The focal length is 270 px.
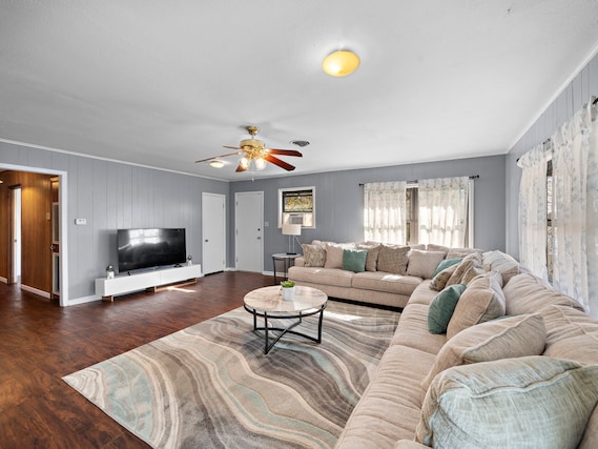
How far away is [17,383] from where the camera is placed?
7.62ft

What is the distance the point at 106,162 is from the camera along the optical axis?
4911 mm

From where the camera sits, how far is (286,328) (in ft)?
10.6

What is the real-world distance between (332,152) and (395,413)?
3.71 m

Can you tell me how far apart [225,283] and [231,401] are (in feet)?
12.9

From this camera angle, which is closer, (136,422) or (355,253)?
(136,422)

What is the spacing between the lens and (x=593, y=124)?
1588mm

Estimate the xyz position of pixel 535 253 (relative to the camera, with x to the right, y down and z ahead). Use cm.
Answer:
(241, 30, 266)

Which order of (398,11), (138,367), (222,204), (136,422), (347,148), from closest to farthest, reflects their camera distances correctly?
(398,11), (136,422), (138,367), (347,148), (222,204)

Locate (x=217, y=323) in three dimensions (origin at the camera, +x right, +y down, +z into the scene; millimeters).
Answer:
(-1024, 1248, 3500)

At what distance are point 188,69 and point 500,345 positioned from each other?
8.05 feet

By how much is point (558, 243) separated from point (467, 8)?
1832 mm

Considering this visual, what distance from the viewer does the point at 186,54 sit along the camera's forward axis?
1827 mm

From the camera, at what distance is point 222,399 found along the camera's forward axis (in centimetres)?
205

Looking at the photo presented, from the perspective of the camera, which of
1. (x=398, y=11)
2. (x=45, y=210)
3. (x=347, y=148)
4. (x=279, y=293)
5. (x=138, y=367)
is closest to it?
(x=398, y=11)

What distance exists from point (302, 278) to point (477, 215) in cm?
317

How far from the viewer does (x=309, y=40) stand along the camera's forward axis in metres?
1.63

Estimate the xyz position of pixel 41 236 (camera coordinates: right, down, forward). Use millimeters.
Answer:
(-4506, 204, 5029)

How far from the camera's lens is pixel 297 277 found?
484cm

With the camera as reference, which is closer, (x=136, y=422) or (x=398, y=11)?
(x=398, y=11)

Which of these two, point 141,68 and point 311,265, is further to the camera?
point 311,265

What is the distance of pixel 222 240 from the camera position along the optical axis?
280 inches

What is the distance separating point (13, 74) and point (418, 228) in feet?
17.2
